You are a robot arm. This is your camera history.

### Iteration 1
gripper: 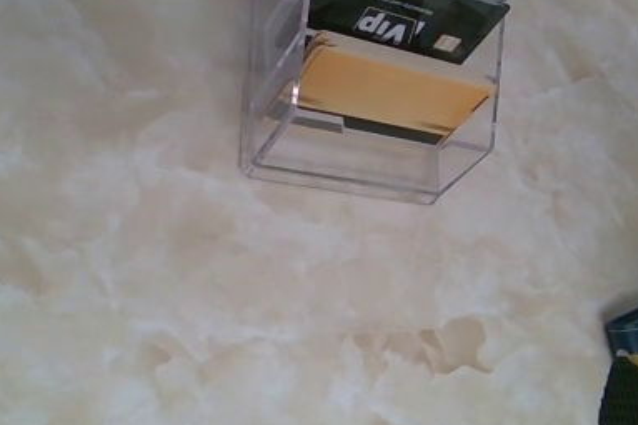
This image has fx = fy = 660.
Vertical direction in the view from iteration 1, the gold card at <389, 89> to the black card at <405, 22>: up.

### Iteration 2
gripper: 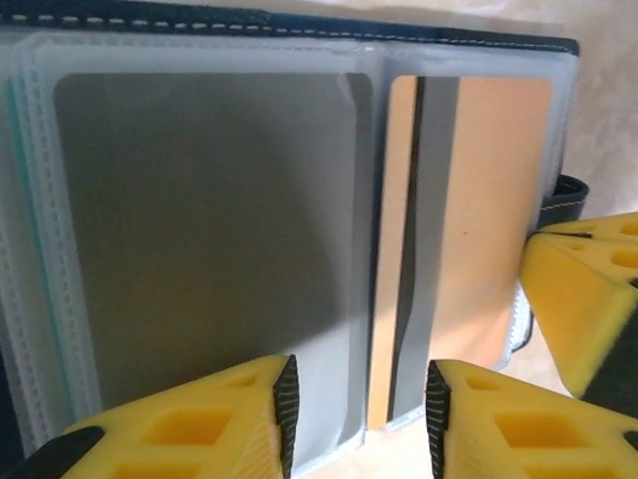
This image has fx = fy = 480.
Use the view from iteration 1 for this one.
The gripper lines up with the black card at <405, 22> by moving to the right.
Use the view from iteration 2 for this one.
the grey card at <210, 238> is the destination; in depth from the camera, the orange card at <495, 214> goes closer
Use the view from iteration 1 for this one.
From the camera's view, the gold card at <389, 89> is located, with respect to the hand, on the right.
